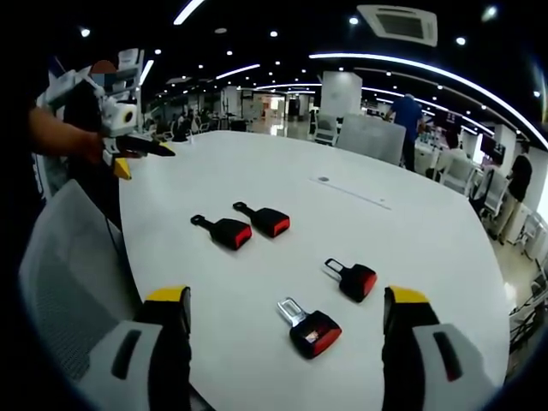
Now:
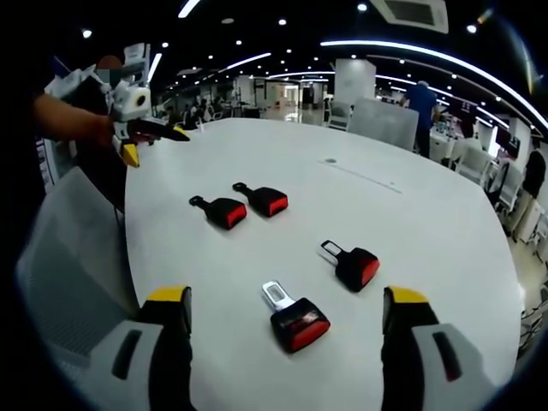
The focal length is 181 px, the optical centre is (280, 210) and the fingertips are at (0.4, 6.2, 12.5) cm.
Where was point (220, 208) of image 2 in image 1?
[225, 229]
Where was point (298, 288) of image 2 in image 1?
[308, 302]
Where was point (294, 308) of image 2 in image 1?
[310, 320]
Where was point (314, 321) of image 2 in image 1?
[329, 330]
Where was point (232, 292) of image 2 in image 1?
[248, 309]
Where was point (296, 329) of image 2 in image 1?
[314, 338]
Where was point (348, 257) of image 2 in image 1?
[350, 272]
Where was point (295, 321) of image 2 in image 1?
[313, 331]
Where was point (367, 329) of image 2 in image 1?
[369, 334]
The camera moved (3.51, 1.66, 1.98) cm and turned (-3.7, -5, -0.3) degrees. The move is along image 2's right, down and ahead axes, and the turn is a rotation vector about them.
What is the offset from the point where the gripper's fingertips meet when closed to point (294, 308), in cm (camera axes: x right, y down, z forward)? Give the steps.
Same point in image 1: (310, 320)
Lens distortion: too large to triangulate
Depth by eye ≈ 16.2 cm
Right of the camera ≈ 1.3 cm
Down from the camera ≈ 9.8 cm
Offset = (right, down, depth) − fingertips = (1.3, 9.8, 16.2) − (0.4, 6.2, 12.5) = (0.9, 3.6, 3.7) cm
Between the fingers? no
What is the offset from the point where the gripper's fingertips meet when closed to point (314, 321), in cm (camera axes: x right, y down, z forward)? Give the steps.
Same point in image 1: (329, 330)
Lens distortion: too large to triangulate
Depth by eye ≈ 14.7 cm
Right of the camera ≈ 3.2 cm
Down from the camera ≈ 10.5 cm
Offset = (right, down, depth) − fingertips = (3.2, 10.5, 14.7) − (0.4, 6.2, 12.5) = (2.8, 4.3, 2.2) cm
Between the fingers? no
